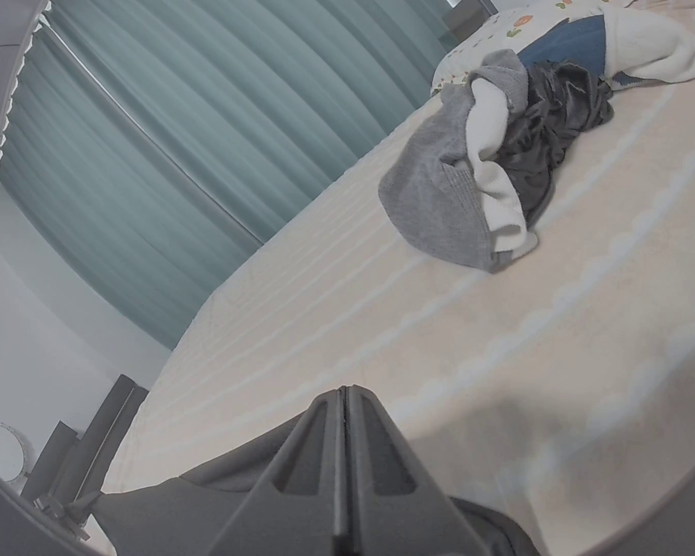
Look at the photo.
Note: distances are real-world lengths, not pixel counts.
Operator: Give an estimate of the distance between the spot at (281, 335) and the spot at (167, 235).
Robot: Approximately 167.7 cm.
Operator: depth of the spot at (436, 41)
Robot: Maybe 103.0 cm.
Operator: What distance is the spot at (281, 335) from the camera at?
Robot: About 42.8 cm from the camera.
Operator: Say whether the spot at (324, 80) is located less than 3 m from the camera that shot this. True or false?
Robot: true
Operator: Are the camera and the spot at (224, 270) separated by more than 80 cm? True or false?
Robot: true
